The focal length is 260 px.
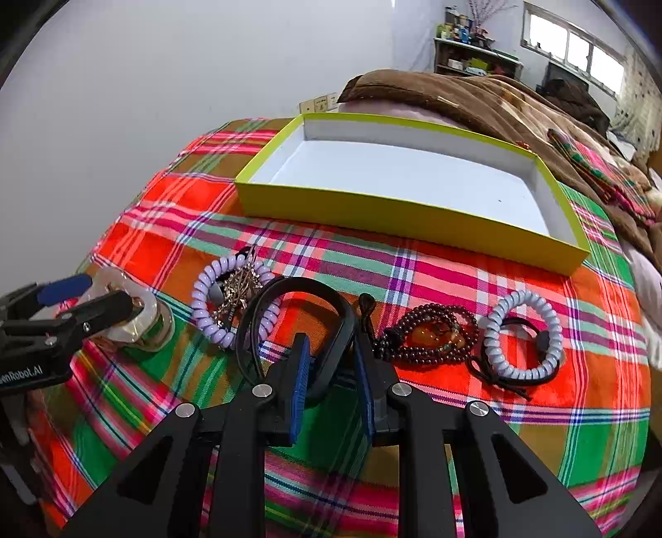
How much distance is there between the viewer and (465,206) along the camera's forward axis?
18.3 centimetres

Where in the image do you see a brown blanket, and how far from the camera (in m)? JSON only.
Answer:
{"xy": [476, 100], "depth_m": 0.360}

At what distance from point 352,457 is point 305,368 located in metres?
0.050

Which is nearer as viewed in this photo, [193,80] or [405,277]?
[405,277]

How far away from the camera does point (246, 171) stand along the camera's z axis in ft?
0.584

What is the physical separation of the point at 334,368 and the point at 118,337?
0.120 meters

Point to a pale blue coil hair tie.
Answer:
(522,339)

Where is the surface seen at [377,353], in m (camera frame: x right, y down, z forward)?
(0.023, 0.036, 0.117)

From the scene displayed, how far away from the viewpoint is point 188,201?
21.1 centimetres

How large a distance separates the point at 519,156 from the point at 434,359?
9.87 inches

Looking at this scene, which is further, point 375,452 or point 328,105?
point 328,105

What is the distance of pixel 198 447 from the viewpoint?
5.4 cm

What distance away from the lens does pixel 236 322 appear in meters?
0.130

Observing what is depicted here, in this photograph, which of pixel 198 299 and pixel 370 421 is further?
pixel 198 299

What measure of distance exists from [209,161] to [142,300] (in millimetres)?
208

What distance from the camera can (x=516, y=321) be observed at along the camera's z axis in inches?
4.74

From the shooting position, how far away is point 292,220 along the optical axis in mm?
182

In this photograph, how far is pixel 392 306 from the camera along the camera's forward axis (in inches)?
5.47

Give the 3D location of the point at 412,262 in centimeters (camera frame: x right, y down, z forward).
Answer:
(5.2, -1.0, 15.4)

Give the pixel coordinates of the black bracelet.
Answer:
(297, 323)

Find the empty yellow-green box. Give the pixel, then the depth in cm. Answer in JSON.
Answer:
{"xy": [396, 211], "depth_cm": 14.8}

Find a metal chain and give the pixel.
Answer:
(236,305)
